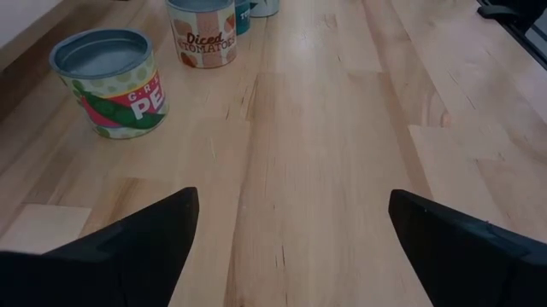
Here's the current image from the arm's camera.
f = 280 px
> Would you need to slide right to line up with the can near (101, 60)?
nope
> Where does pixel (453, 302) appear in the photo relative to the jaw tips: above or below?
below
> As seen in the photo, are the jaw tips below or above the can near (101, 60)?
below
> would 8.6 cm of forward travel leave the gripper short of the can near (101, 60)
yep
